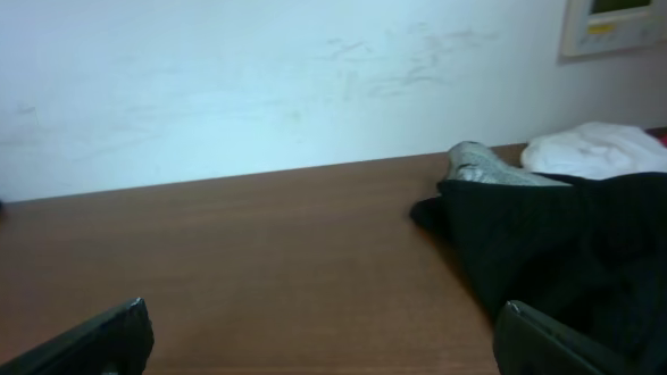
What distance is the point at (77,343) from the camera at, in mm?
67
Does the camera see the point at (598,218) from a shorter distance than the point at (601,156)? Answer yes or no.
yes
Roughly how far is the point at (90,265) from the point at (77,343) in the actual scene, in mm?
523
